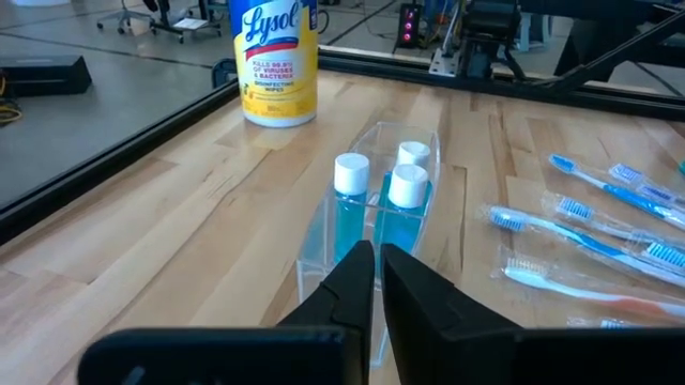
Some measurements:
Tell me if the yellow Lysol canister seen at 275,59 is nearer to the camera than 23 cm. no
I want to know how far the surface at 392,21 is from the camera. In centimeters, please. about 458.8 cm
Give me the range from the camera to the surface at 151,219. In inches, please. about 12.2 in
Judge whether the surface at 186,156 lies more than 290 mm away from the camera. yes
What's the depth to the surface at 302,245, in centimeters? about 29.3 cm
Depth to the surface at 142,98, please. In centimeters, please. about 256.4 cm
